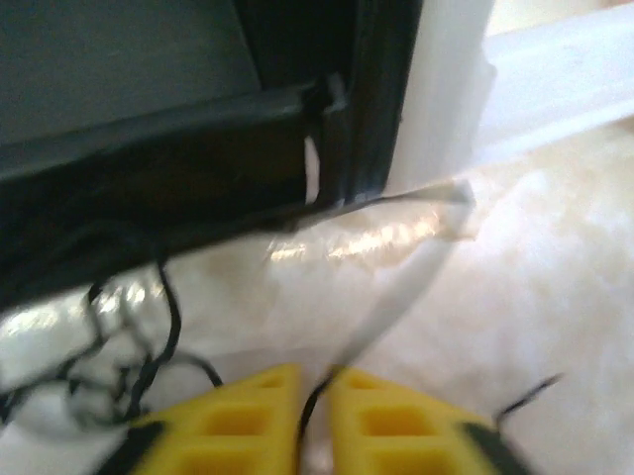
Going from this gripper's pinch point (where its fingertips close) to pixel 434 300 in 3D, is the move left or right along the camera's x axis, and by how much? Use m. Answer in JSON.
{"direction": "right", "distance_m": 0.035}

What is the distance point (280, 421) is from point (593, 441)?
0.12 m

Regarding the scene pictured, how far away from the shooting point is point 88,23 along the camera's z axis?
91mm

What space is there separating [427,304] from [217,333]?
0.06 m

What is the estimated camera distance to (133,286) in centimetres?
9.4

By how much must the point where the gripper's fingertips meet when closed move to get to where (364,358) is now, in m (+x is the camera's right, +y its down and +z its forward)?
(0.014, -0.002, 0.014)

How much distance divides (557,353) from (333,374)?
0.273 ft

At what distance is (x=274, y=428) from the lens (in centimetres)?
6.3

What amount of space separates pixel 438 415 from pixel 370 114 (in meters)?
0.05

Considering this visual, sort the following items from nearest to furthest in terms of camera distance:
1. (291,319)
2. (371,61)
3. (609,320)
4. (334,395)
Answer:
(371,61) → (334,395) → (291,319) → (609,320)

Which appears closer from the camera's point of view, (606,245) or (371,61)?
(371,61)

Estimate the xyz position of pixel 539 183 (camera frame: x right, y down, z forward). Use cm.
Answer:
(7.3, -1.8, 12.3)

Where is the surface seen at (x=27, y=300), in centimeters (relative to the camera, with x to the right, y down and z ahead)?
(-4.6, 1.0, 6.3)

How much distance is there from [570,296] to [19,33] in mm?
168

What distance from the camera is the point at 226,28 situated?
9.8 centimetres

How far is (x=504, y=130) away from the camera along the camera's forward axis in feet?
0.25

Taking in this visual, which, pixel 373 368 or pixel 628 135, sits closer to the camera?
pixel 373 368

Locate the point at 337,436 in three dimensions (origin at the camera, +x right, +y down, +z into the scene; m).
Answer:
(0.004, 0.031, 0.062)

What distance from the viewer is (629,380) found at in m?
0.13

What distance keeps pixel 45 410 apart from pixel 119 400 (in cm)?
1.6

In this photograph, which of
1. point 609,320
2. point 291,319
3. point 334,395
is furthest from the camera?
point 609,320

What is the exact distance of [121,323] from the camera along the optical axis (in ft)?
0.31

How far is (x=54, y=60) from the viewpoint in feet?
0.29

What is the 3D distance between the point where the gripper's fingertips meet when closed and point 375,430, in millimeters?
23

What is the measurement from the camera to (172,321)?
96 millimetres

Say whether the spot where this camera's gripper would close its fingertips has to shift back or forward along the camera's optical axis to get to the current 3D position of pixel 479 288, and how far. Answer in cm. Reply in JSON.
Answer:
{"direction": "forward", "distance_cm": 2.3}

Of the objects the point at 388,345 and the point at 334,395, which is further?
the point at 388,345
